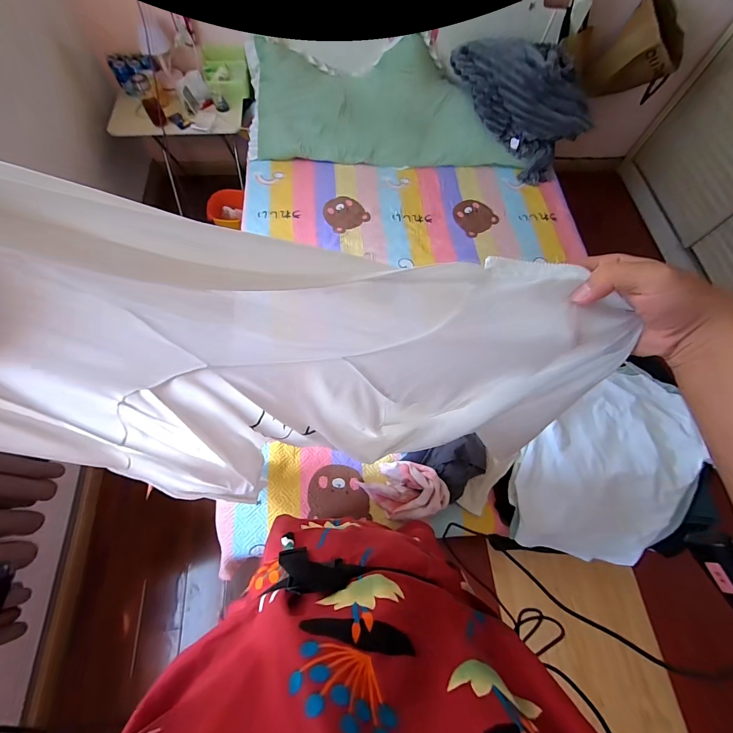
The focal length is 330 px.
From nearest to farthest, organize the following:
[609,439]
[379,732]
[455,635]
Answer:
1. [379,732]
2. [455,635]
3. [609,439]

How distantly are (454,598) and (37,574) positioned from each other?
1381 mm

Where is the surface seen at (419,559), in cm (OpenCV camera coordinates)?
(6.8, 24.6, 42.4)

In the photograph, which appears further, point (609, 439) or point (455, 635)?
point (609, 439)

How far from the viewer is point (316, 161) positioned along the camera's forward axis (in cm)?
149.3

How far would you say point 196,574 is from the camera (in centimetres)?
123.3

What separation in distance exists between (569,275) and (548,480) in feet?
2.779

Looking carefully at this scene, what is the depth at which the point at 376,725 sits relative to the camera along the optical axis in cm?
21.6

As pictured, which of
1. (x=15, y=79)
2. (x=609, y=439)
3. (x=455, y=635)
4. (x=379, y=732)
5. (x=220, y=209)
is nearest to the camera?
(x=379, y=732)

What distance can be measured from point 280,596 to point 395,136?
172.0 cm

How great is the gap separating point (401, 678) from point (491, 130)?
5.877 feet

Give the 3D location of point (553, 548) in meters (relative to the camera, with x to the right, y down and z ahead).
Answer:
(0.532, 0.517, 0.943)

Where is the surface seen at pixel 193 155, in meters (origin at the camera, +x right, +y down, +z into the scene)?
(-0.972, -1.181, 1.863)

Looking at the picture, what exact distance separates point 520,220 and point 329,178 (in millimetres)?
862

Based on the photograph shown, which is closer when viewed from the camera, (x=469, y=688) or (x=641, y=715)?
(x=469, y=688)

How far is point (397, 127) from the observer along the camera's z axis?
58.27 inches

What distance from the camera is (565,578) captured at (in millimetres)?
1194

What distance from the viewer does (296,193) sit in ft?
4.733

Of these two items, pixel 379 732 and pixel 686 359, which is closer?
pixel 379 732

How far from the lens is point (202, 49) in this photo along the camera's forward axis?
1472mm

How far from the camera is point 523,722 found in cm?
22.8

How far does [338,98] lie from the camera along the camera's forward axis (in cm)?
145.2

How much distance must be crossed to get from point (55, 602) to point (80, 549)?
15.9 cm
